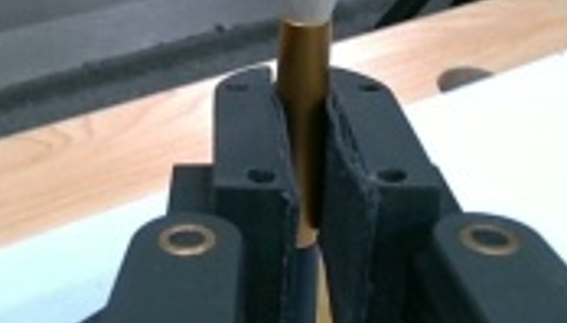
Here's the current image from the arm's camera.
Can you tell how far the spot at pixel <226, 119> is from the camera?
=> 0.094 metres
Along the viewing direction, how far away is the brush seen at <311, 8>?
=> 0.095 metres
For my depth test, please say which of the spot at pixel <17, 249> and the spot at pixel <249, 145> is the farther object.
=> the spot at pixel <17, 249>
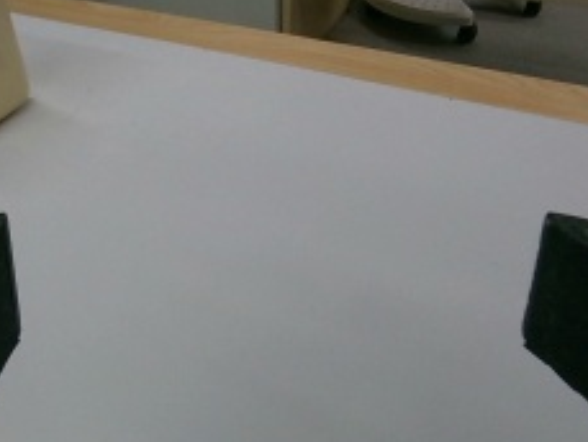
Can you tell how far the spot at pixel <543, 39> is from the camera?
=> 1.842 metres
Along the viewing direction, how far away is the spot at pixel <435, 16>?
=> 1.761 metres
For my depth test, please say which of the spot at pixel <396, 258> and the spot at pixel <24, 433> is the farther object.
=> the spot at pixel <396, 258>
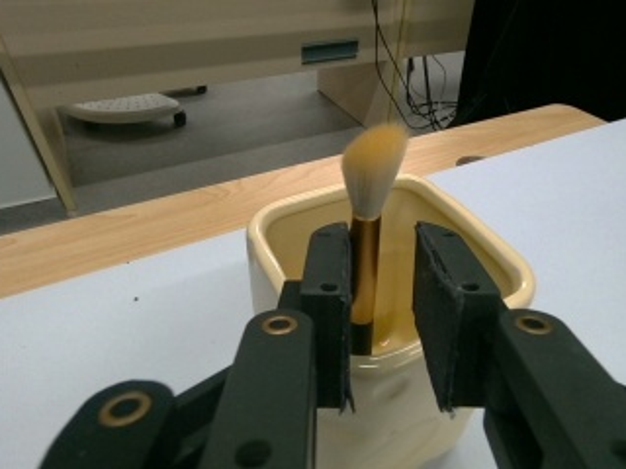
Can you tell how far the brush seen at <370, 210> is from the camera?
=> 0.097 metres
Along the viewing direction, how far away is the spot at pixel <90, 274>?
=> 0.285 metres
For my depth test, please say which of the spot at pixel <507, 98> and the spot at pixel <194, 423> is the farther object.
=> the spot at pixel <507, 98>
